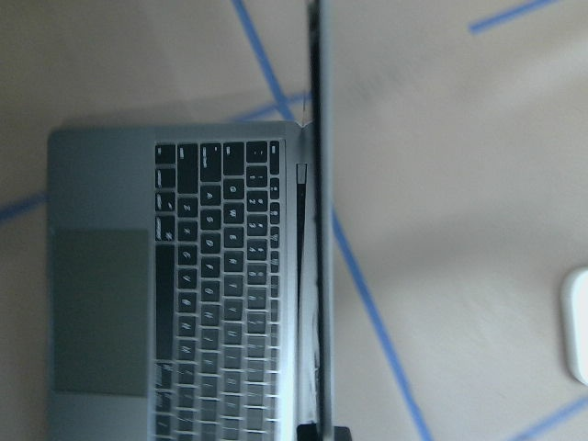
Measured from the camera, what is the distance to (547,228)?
43.1 cm

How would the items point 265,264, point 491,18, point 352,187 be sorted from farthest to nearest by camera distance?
point 491,18 → point 352,187 → point 265,264

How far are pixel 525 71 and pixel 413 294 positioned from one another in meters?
0.255

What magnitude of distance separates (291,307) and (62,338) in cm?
19.5

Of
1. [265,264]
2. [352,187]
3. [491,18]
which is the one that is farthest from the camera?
[491,18]

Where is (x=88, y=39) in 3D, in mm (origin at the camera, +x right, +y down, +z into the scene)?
(-182, -163, 376)

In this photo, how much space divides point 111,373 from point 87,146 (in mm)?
194

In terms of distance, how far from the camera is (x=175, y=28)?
38.8cm

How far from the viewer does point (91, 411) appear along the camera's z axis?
359mm

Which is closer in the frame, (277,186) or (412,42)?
(277,186)

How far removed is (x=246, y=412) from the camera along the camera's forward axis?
0.353 metres

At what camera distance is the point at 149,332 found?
36.1cm

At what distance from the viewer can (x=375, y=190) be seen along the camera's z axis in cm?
40.6

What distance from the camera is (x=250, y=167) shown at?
36.2cm

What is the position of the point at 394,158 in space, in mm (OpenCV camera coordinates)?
(96, -62, 410)

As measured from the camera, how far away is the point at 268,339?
0.354 m

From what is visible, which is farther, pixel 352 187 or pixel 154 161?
pixel 352 187

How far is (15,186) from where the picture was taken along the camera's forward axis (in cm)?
36.2

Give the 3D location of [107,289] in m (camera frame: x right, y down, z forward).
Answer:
(-0.159, 0.057, 0.363)

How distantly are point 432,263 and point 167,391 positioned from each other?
26.5cm

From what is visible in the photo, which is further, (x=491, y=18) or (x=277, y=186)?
(x=491, y=18)

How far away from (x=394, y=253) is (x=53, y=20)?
37.1 centimetres

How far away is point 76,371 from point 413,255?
1.037 ft
